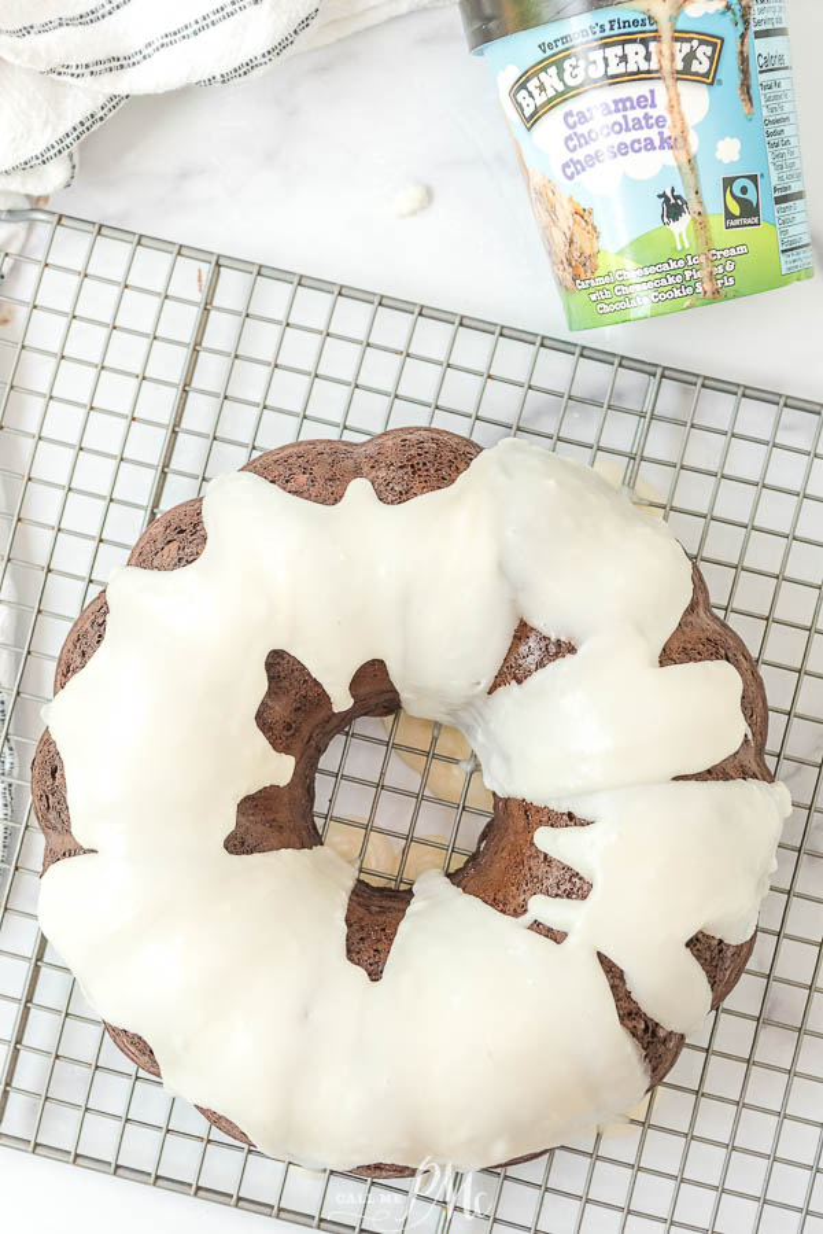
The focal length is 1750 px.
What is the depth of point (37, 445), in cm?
68.8
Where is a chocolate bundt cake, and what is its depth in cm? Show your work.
Pixel: (465, 945)
Endpoints: (169, 1082), (646, 516)
Size in pixels = sqrt((646 - 169)**2 + (1082 - 516)**2) = 740 px
True size ~ 24.5 cm
Depth = focal length * true size / size in pixels = 1750 * 24.5 / 740 = 57.9 cm
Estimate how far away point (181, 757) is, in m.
0.575
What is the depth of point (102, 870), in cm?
58.3
